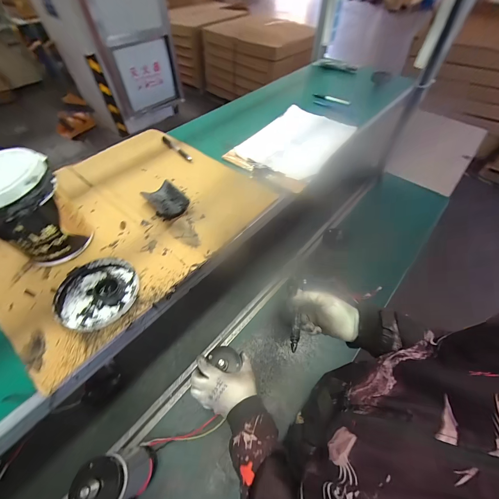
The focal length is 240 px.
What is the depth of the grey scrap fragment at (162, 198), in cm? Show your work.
Edge pixels: (140, 193), (189, 203)
Actual size across the view ≈ 10.5 cm
Apparent size = sqrt((189 - 140)^2 + (203 - 193)^2) = 50 px
Distance = focal length * actual size / apparent size = 240 * 10.5 / 50 = 50.4 cm
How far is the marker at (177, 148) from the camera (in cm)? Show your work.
Edge pixels: (162, 136), (191, 161)
Actual size across the view ≈ 10.0 cm
Apparent size = sqrt((191 - 162)^2 + (161 - 136)^2) = 38 px
Distance = focal length * actual size / apparent size = 240 * 10.0 / 38 = 63.2 cm
